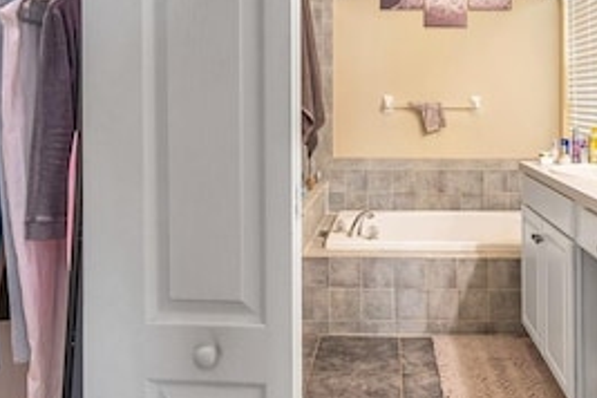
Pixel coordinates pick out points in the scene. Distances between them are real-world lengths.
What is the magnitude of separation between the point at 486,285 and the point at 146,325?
2183 millimetres

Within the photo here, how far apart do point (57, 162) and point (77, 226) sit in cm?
21

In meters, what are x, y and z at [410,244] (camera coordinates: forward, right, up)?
(2.99, 0.65, -0.23)

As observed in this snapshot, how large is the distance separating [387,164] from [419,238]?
0.55 m

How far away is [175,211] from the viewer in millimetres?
1041

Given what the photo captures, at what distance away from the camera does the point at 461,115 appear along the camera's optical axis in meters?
3.62

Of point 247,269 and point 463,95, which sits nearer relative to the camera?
point 247,269

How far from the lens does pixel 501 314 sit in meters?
2.86

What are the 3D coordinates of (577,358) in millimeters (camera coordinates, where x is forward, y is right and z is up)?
(1977, 1058, -585)

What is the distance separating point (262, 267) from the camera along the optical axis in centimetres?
103

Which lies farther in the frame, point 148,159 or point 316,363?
point 316,363

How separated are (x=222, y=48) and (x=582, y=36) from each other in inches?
115

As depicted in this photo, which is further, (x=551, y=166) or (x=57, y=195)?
(x=551, y=166)

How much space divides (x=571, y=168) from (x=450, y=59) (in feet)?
4.75

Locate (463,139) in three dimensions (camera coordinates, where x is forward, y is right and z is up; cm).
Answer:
(364, 120, 43)

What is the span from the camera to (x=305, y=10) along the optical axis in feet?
10.7

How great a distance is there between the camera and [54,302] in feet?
4.61

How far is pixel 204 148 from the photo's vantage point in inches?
39.7

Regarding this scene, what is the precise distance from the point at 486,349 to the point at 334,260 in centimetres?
90

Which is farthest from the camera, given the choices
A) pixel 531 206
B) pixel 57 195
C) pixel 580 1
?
pixel 580 1

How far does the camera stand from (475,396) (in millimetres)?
2339

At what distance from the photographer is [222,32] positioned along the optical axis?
37.7 inches

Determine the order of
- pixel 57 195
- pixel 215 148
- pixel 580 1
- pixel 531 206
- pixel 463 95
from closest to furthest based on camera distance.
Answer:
pixel 215 148, pixel 57 195, pixel 531 206, pixel 580 1, pixel 463 95
